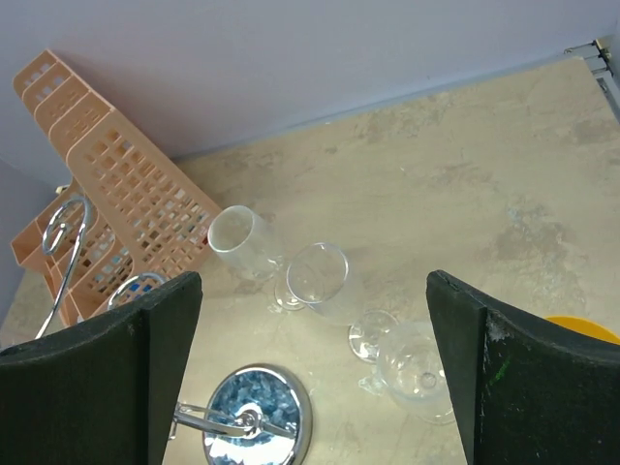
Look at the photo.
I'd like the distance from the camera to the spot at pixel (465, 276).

47.5 cm

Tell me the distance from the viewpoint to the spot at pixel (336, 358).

48.5 cm

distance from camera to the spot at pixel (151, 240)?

55.3 cm

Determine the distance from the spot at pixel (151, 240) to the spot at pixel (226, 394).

24.2 cm

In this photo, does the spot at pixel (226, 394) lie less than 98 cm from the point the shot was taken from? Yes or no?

Yes

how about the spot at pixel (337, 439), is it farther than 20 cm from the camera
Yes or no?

Yes

